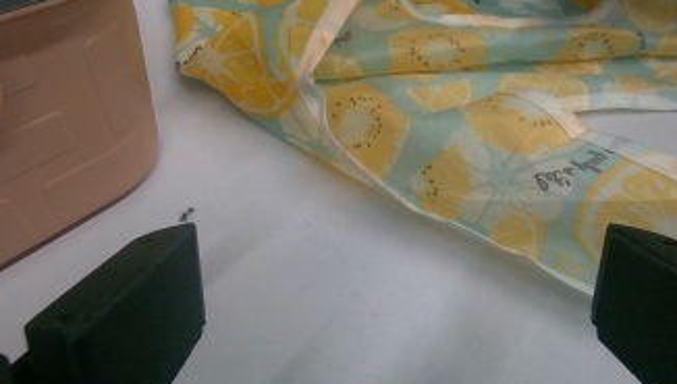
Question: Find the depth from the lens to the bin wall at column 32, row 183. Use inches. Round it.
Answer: 5 in

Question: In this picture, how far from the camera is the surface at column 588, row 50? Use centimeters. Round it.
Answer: 23 cm

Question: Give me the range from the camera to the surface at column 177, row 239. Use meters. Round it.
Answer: 0.08 m

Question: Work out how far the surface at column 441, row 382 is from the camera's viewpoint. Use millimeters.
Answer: 130 mm

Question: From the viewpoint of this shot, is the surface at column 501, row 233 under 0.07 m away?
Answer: no

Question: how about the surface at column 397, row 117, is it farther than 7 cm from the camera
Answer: yes

